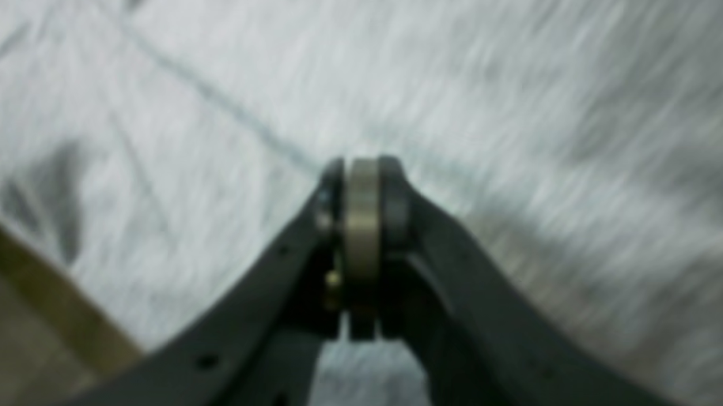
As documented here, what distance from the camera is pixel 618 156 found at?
137mm

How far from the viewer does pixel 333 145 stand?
18.6 cm

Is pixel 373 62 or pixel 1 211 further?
pixel 1 211

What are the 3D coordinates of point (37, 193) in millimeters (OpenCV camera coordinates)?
(-207, -6, 281)

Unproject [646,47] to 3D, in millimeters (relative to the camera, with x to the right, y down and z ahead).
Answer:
(89, -48, 133)

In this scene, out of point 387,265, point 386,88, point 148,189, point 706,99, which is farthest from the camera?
point 148,189

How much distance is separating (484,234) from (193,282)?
150 mm

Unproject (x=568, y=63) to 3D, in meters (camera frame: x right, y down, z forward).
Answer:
(0.069, -0.046, 0.144)

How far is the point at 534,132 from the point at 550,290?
54mm

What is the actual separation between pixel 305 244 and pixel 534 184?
0.094 meters

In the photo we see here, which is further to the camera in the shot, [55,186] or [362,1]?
[55,186]

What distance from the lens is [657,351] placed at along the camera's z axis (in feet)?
0.428

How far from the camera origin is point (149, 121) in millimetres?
239

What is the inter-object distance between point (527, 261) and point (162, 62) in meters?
0.207

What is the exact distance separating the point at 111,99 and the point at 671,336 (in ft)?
0.943

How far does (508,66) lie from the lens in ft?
0.500

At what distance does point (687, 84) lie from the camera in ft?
0.421

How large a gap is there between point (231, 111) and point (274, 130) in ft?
0.092

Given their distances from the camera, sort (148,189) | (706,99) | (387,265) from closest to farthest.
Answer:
(387,265) → (706,99) → (148,189)

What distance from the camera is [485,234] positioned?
0.511ft

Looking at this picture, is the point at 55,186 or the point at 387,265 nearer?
the point at 387,265

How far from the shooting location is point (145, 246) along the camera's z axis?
242 millimetres

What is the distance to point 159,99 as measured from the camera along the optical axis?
0.773 feet
